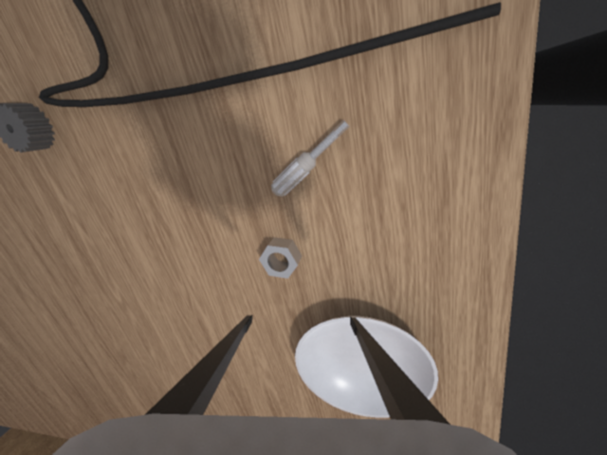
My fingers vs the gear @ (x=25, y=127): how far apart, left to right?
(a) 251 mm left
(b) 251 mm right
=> a
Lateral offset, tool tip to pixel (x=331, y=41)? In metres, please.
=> 0.020 m right
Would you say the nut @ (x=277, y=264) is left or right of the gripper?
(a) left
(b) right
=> a
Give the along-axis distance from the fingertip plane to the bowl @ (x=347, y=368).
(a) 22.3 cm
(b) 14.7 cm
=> b
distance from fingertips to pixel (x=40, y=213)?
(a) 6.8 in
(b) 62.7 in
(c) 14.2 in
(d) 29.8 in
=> c
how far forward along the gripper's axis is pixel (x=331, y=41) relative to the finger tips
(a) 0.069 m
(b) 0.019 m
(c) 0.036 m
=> c
